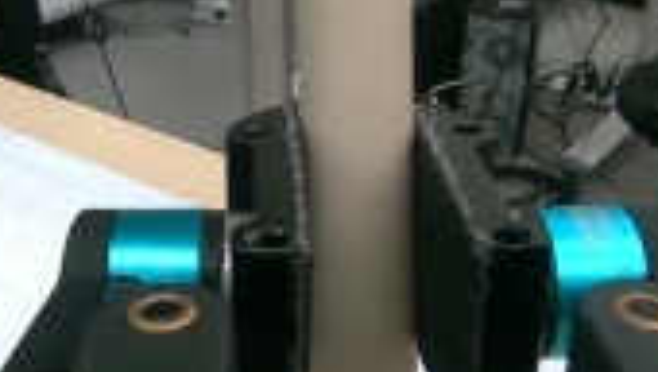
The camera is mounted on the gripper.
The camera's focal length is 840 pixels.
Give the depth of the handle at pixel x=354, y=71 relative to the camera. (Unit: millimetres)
95

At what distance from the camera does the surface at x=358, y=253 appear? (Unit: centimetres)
9.9

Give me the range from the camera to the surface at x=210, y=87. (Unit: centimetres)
237.1

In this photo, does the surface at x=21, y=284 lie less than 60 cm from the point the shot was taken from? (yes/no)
yes

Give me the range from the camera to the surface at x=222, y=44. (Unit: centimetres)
267.1

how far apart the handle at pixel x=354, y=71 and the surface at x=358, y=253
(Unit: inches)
0.8

